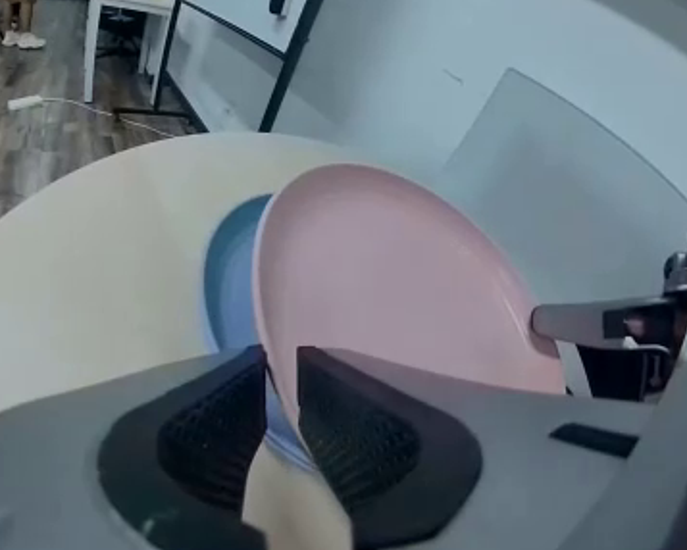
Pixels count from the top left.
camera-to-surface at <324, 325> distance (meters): 0.162
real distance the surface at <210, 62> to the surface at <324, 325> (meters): 1.974
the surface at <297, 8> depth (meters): 0.532
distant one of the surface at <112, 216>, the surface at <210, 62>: surface at <210, 62>
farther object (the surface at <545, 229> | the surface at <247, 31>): surface at <247, 31>
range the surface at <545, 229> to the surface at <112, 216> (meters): 0.448
